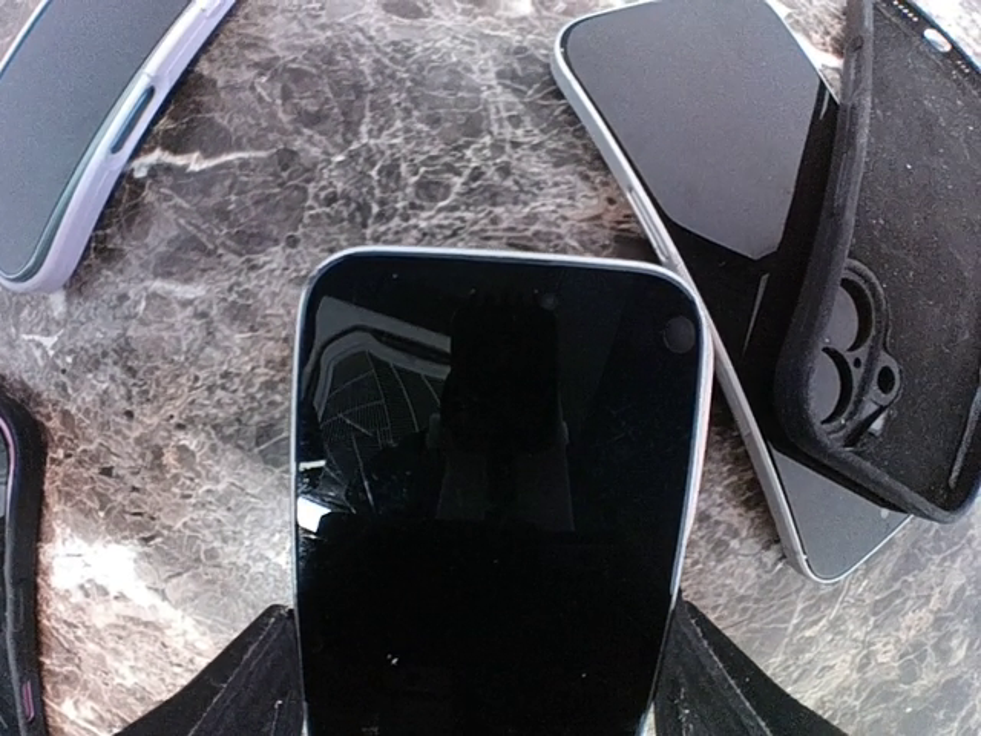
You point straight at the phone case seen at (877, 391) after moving ninety millimetres to the right and forty-two millimetres up.
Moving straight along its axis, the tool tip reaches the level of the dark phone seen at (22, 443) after twenty millimetres.
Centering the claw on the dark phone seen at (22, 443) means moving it one hundred twenty millimetres to the left and twenty-six millimetres up.
